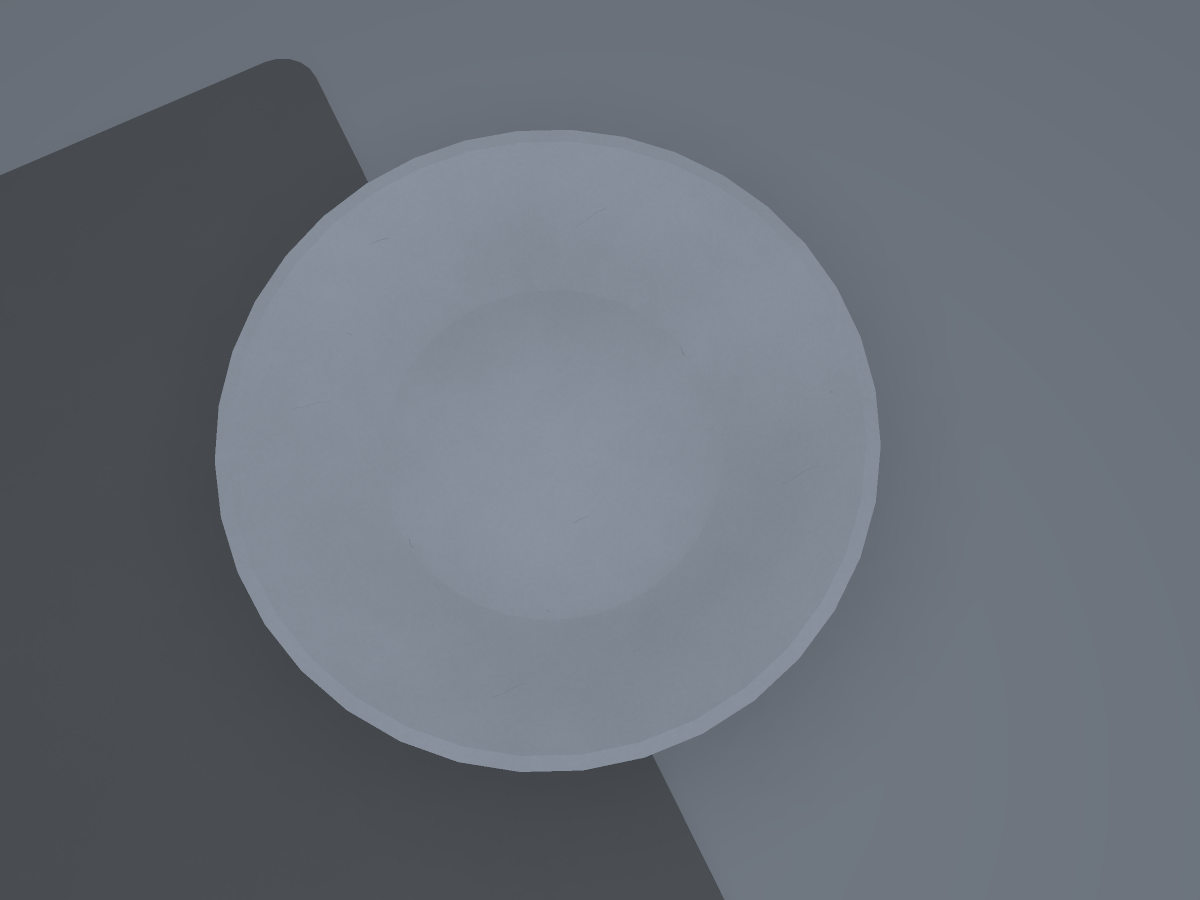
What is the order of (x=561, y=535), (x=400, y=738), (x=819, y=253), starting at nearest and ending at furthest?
(x=400, y=738) → (x=561, y=535) → (x=819, y=253)

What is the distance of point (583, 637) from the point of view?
0.223 metres

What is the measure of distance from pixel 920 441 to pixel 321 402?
0.139 meters

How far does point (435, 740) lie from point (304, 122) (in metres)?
0.159

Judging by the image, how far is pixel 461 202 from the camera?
237 mm

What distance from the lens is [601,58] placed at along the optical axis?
26.7 centimetres

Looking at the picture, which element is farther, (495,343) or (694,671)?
(495,343)

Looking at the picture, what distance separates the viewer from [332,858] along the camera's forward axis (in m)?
0.218

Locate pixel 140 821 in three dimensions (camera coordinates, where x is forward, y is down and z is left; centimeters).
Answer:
(22.0, 8.0, 9.9)

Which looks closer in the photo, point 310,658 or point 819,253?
point 310,658

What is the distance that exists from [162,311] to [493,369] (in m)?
0.083

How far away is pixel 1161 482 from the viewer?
0.782 ft

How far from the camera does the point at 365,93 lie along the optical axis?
26.5cm

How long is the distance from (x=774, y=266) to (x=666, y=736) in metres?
0.105

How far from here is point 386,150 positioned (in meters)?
0.260

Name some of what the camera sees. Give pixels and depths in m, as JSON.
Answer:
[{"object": "plate", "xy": [547, 450], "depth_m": 0.236}]

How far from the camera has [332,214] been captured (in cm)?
23.0

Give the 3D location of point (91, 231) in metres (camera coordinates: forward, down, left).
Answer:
(0.255, -0.054, 0.126)
